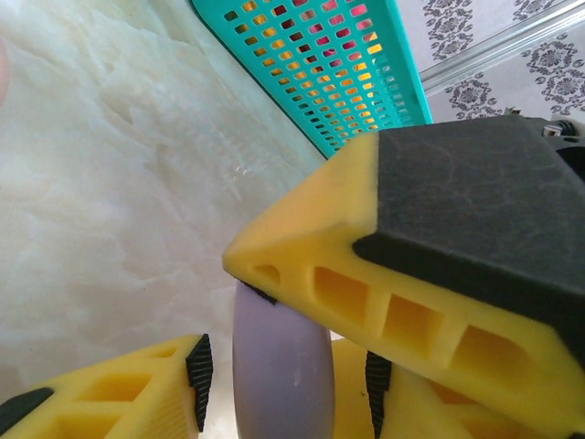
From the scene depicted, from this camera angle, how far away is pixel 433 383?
0.070 m

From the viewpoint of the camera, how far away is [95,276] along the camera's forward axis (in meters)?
0.101

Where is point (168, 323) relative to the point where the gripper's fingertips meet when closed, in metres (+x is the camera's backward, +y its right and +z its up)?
(-0.025, -0.040, 0.001)

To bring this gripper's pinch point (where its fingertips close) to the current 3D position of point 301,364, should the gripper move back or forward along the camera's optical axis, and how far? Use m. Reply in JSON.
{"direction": "back", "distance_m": 0.029}

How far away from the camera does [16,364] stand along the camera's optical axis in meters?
0.078

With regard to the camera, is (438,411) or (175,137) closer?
(438,411)

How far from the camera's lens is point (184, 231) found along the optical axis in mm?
142

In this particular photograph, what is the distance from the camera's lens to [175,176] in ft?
0.488

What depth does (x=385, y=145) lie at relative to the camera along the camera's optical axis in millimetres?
69

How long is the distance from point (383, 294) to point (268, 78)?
24.2 cm

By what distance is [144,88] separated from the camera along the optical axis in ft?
0.495

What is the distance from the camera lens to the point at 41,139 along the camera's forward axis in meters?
0.101

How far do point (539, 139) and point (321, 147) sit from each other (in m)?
0.294

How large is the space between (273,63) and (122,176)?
165 mm

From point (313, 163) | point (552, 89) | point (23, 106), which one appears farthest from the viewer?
point (552, 89)

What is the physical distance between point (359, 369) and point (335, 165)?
67 mm

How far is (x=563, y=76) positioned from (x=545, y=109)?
6.1cm

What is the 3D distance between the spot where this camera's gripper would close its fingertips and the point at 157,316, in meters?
0.048

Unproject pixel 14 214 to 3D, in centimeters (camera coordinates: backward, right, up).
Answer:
(-8.8, -6.7, 0.2)

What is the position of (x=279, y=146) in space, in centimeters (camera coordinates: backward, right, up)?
(-26.9, -0.5, 5.7)

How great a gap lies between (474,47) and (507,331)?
29.89 inches

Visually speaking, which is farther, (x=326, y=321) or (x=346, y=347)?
(x=346, y=347)

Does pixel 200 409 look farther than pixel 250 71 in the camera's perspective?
No

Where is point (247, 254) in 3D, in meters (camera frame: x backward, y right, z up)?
(-0.069, -0.007, -0.006)

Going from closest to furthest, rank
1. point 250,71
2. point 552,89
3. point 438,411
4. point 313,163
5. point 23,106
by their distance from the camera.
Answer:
point 438,411 → point 23,106 → point 250,71 → point 313,163 → point 552,89

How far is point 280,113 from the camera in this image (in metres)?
0.298

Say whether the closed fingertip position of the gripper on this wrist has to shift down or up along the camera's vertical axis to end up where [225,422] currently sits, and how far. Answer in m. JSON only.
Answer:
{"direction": "down", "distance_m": 0.036}
